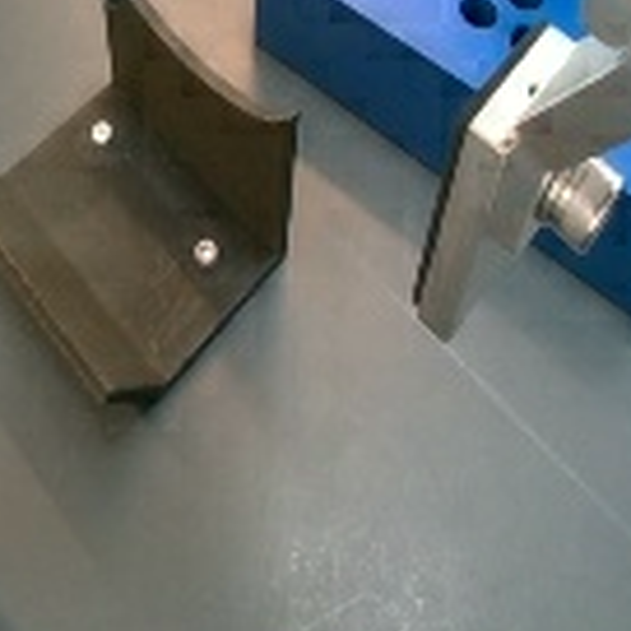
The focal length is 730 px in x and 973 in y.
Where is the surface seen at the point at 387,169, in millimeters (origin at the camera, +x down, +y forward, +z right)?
(-56, 372, 36)

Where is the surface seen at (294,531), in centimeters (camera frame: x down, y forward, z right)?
(6.4, 29.3, -0.9)

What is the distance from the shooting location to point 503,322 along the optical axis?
342mm

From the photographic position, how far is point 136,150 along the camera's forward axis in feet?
1.149

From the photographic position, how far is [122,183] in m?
0.342

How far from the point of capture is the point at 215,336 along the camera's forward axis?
1.060ft

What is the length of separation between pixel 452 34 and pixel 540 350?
0.116 metres

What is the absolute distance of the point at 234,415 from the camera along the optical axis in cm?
30.9

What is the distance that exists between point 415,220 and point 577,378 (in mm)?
91

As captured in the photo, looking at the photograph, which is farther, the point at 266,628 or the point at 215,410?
the point at 215,410

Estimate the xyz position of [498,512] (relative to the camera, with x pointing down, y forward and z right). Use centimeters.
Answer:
(5.9, 30.6, 7.3)

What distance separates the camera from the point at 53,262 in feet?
1.018

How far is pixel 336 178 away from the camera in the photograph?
366 millimetres

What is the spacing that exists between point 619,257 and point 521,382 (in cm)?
6.1

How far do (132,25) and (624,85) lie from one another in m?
0.276

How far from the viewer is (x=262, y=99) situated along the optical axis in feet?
1.254

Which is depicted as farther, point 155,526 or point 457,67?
point 457,67

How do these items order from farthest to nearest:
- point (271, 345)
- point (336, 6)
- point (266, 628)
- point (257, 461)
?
point (336, 6)
point (271, 345)
point (257, 461)
point (266, 628)

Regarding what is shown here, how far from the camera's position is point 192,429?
0.305 meters

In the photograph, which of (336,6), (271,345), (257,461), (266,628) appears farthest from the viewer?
(336,6)

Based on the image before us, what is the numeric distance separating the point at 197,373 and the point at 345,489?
7.3 centimetres

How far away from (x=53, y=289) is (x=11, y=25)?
0.532 ft

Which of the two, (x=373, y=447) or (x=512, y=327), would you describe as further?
(x=512, y=327)
